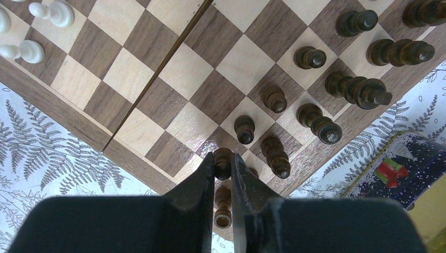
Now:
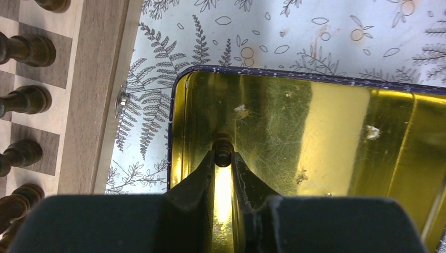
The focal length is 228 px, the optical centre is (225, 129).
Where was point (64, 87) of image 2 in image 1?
[333, 115]
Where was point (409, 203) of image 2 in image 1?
out of view
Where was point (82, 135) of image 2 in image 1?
[318, 152]
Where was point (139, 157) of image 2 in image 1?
[320, 175]
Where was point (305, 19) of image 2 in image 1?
out of view
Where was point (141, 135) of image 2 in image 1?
[334, 160]
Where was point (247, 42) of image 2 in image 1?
out of view
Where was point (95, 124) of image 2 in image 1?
[333, 149]
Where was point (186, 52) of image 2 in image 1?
[410, 118]
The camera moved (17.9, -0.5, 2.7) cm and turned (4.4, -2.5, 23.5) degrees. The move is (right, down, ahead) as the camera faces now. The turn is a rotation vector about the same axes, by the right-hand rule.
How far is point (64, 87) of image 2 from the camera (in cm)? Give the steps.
Same point in image 1: (333, 115)
Lens distortion: small
Without the rotation = (333, 115) rotated by (-4.4, 2.5, -23.5) degrees = (333, 88)
Parallax in x = 333 - 64 = 269 px
Pixels from centre = 333 - 225 = 108 px
Depth = (focal length * move right - pixels from centre * move ahead) / parallax = (228 * 17.9 - 108 * 2.7) / 269 = (4081.2 - 291.6) / 269 = 3789.6 / 269 = 14.1 cm
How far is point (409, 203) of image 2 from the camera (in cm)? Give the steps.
Same point in image 1: out of view, so can't triangulate
Depth ≈ 16.8 cm
